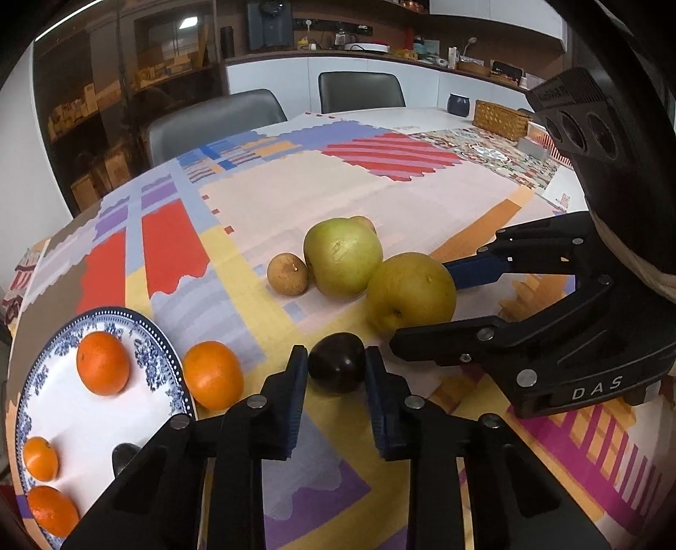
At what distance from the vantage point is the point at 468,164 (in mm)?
337

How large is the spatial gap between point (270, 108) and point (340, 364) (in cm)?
69.4

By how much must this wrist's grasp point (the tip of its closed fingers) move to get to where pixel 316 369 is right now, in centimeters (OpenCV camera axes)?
(-0.8, 0.3, -1.5)

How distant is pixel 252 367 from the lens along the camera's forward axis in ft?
0.437

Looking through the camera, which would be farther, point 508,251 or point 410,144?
point 410,144

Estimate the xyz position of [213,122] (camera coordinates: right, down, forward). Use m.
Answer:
(-0.292, -0.397, 0.485)

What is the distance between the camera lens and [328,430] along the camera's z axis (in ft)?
0.363

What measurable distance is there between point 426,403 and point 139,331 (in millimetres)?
169

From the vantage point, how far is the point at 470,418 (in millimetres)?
110

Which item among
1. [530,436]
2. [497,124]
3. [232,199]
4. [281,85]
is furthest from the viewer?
[281,85]

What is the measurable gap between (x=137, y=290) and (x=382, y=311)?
19.8 centimetres

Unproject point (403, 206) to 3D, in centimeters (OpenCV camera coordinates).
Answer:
(6.8, -8.1, 24.2)

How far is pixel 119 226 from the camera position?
0.256 metres

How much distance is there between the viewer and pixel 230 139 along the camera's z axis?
47.2cm

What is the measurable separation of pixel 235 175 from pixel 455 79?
76.40 inches

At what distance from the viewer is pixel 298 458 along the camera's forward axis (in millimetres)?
101

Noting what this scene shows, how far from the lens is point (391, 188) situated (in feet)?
0.882

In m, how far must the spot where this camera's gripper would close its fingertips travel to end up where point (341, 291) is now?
0.035

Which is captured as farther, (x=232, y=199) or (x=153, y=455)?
(x=232, y=199)

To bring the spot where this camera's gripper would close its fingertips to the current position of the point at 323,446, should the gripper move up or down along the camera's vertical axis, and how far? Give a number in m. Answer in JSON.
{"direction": "down", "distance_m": 0.039}

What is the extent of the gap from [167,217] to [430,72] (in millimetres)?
1949

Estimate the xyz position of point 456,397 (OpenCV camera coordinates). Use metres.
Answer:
(0.064, 0.058, 0.118)

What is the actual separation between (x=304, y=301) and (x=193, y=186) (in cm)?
27.1

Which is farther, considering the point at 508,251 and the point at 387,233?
the point at 387,233

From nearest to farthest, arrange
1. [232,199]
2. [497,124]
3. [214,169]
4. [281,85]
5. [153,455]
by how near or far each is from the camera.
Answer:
[153,455], [232,199], [214,169], [497,124], [281,85]

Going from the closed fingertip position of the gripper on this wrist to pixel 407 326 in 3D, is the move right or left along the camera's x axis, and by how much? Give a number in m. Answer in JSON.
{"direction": "right", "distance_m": 0.034}

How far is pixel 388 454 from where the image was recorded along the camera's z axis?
6.5 centimetres
